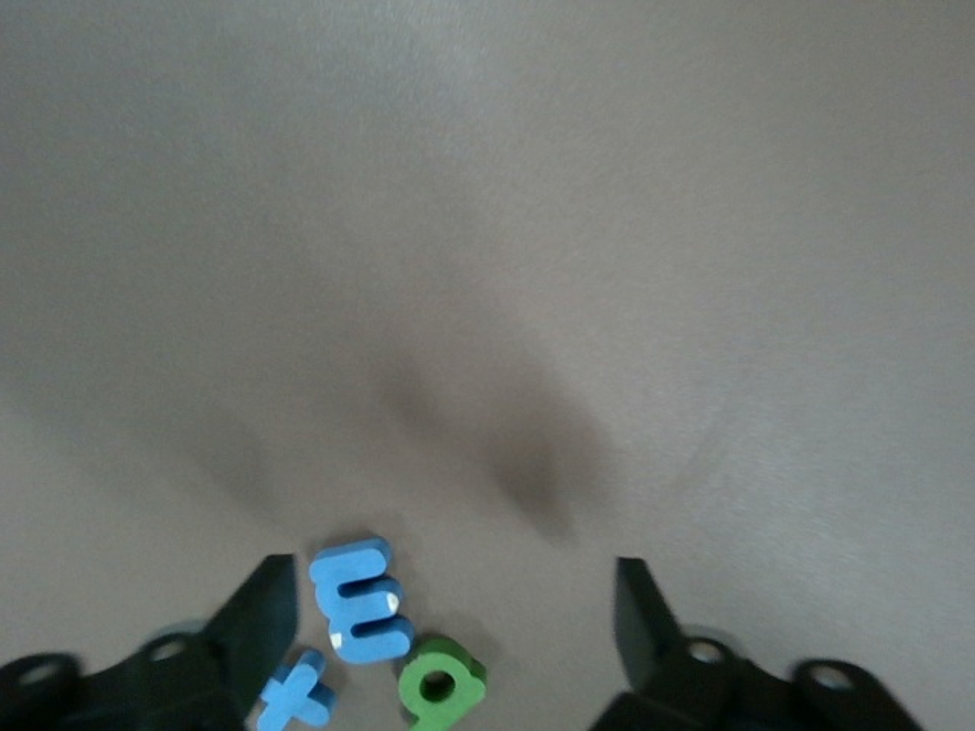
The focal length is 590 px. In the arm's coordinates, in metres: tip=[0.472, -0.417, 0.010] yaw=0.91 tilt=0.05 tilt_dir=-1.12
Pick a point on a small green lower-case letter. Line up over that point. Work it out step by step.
Small green lower-case letter: pixel (442, 681)
Going straight down, the gripper lands at: (460, 565)
Error right in the image ≈ -0.007 m
Error up in the image ≈ -0.041 m
Image right, in the arm's axes = (cos(yaw), sin(yaw)) = (cos(0.91), sin(0.91)) = (0.614, 0.790)
Image up, in the arm's axes = (-sin(yaw), cos(yaw)) = (-0.790, 0.614)
Move = error right × image right + error up × image up = -0.007 × (0.614, 0.790) + (-0.041) × (-0.790, 0.614) = (0.028, -0.031) m
Target = tip + move = (0.472, -0.417) + (0.028, -0.031) = (0.500, -0.448) m
Distance to move = √(0.028² + (-0.031)²) = 0.042 m
Lined up to begin with (within 0.02 m)? 0.042 ≥ 0.02, so no
